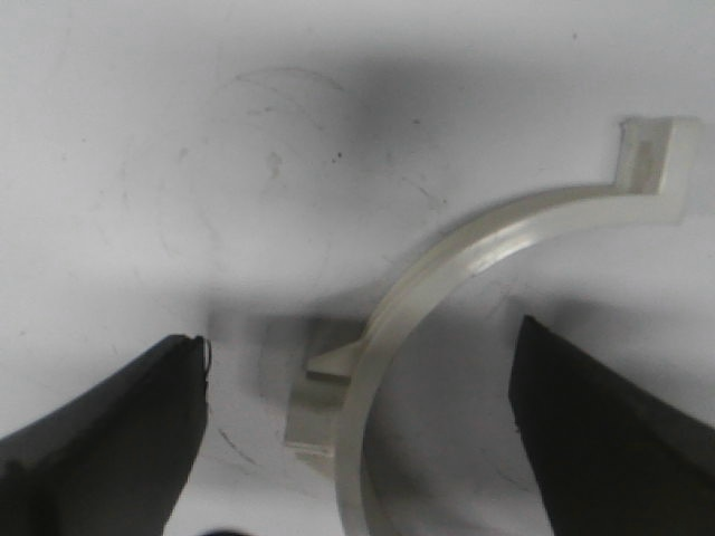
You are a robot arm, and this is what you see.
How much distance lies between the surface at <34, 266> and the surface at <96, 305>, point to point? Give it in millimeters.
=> ~17 mm
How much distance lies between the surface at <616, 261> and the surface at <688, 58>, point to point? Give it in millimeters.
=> ~46 mm
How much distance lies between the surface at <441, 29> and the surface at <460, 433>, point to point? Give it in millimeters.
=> ~93 mm
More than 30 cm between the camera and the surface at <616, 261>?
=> no
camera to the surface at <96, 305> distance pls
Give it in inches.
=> ~5.1 in
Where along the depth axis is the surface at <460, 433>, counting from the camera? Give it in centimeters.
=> ~13.3 cm
